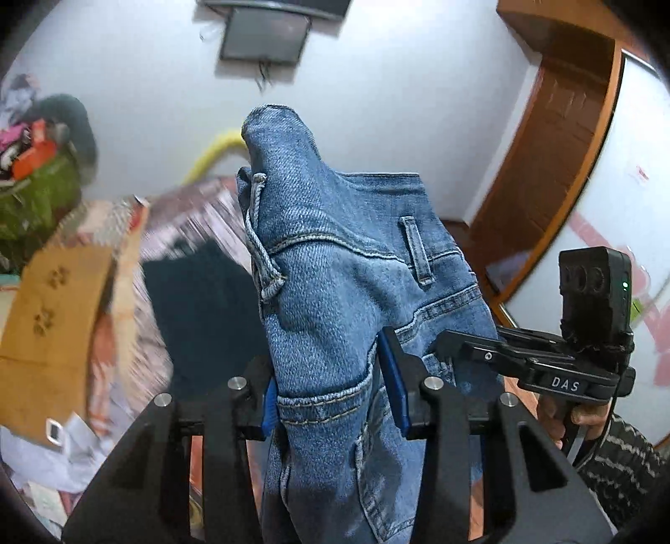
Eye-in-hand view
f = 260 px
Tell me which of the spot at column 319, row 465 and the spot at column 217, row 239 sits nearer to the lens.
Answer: spot at column 319, row 465
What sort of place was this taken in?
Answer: It was taken indoors, in a cluttered room with pale walls.
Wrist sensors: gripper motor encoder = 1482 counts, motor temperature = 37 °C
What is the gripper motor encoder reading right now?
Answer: The gripper motor encoder reads 1482 counts.
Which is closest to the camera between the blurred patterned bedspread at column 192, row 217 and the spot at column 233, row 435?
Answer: spot at column 233, row 435
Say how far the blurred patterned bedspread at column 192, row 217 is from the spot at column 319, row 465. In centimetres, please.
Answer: 62.8
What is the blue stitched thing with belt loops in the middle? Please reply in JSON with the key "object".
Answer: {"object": "denim garment, likely jeans"}
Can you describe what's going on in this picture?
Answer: A pair of black gripper jaws is holding up some blue denim clothing in a cluttered room. Behind it are a patterned cloth with a dark folded fabric and a brown bag or sheet on it, and a pile of colourful items to the left. On the right, a hand in a dark patterned sleeve holds another black gripper device.
